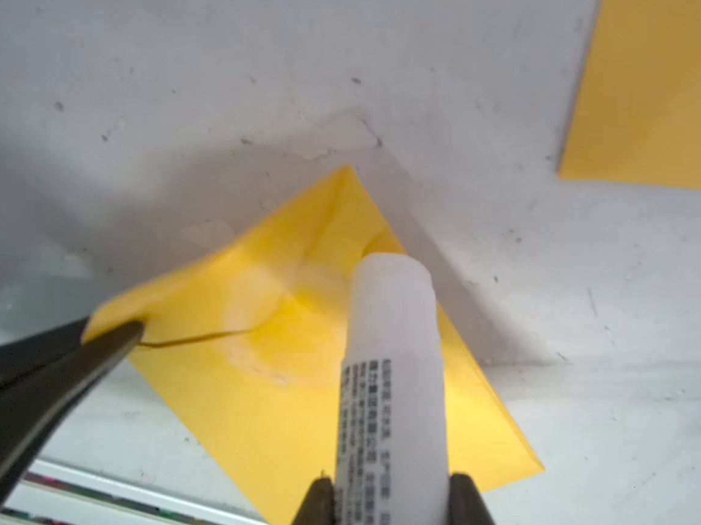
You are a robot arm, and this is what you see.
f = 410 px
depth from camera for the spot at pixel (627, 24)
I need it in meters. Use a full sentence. In this image, the depth of the spot at pixel (627, 24) is roughly 0.101 meters.
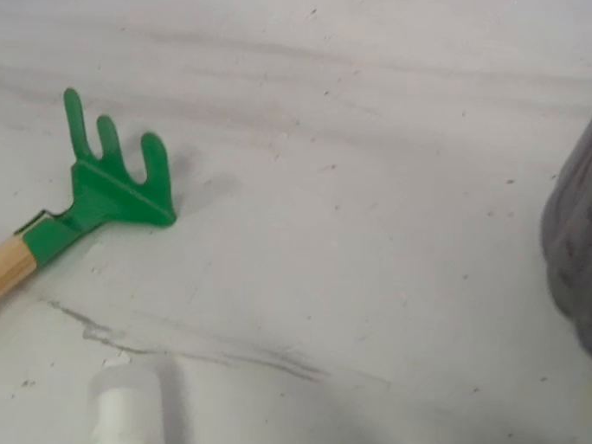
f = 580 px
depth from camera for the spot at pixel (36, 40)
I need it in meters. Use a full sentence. In this image, the depth of the spot at pixel (36, 40) is roughly 0.377 meters.
